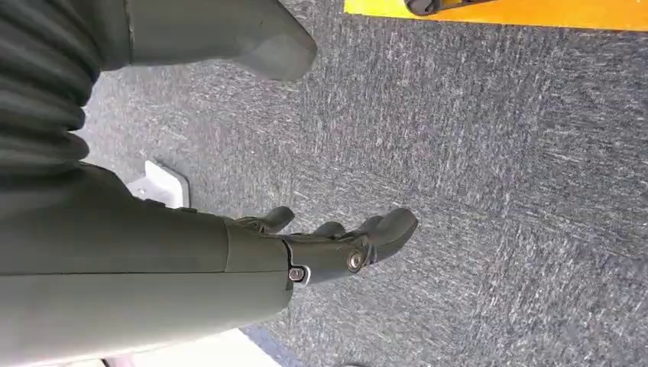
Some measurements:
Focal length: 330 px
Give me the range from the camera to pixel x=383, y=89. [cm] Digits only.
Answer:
71.5
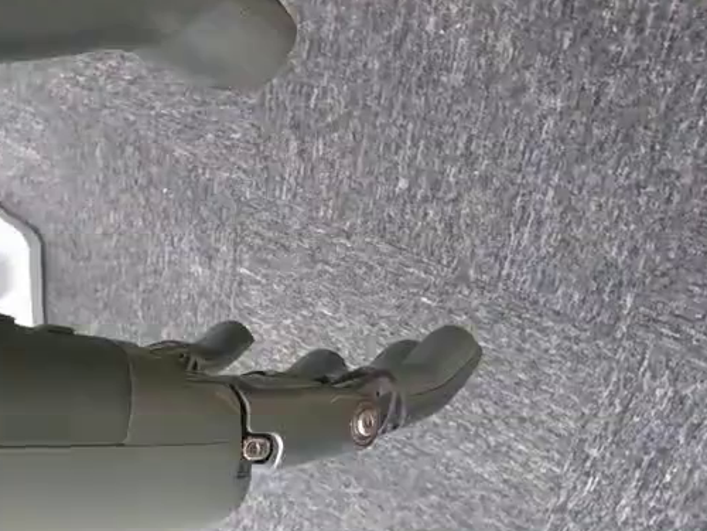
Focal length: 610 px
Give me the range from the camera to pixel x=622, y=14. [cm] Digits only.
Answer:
58.9
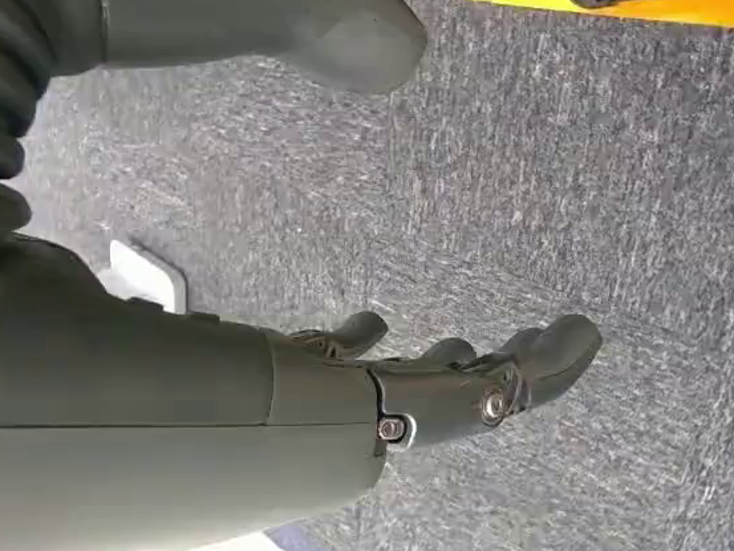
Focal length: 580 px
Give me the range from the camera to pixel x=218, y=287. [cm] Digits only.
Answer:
130.5
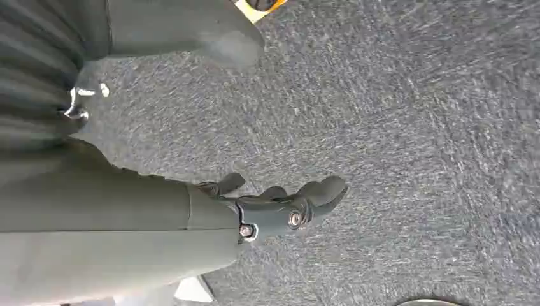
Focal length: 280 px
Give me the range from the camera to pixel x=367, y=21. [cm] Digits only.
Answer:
60.1
